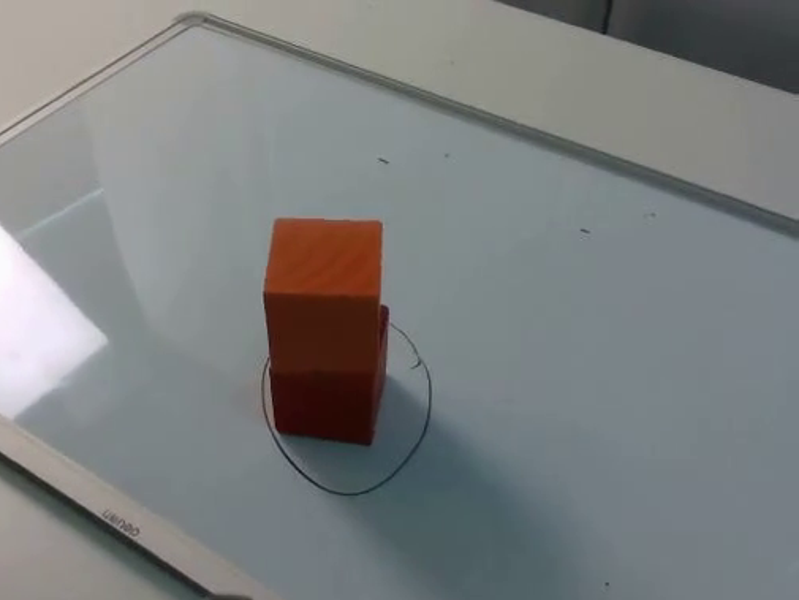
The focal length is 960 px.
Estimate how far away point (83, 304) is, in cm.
55.8
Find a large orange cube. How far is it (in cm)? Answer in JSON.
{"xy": [321, 277], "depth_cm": 41.4}
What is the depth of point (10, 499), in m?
0.475
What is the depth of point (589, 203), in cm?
60.1
